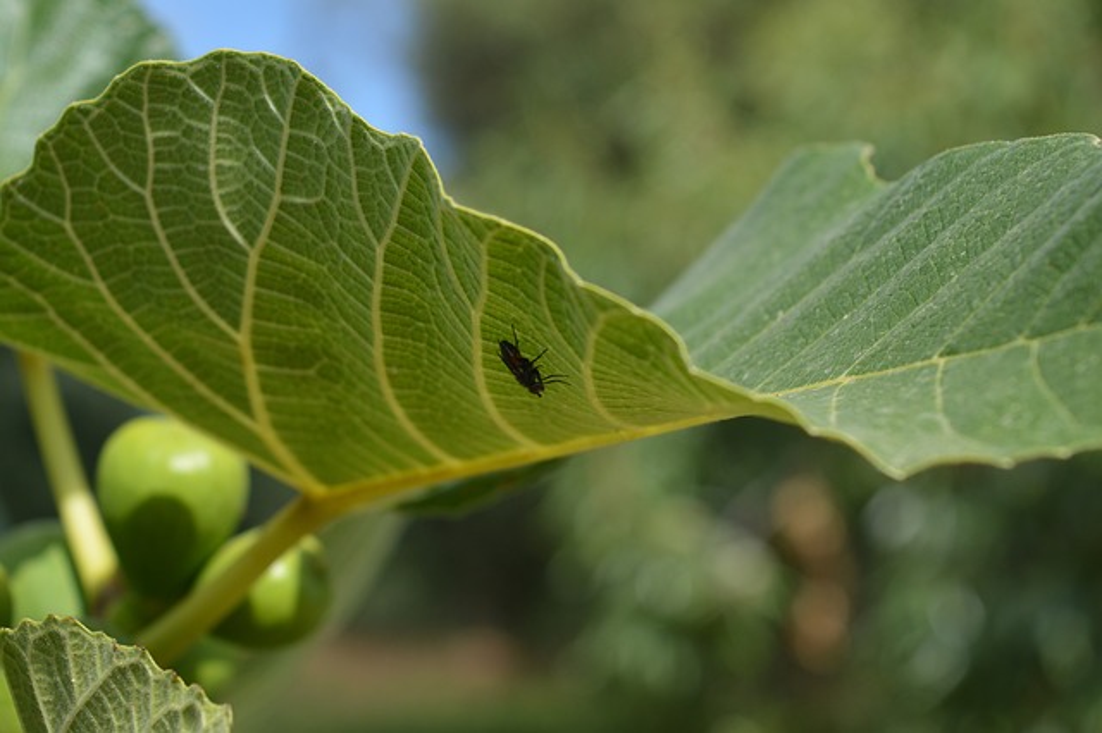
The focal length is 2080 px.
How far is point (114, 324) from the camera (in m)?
0.341
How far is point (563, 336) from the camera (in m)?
0.294
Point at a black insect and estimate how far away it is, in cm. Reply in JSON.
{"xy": [527, 367], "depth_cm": 31.0}
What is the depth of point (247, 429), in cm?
35.2
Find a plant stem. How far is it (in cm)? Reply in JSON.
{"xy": [68, 480], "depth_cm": 36.5}
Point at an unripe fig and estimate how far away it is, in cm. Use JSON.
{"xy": [167, 501], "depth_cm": 35.1}
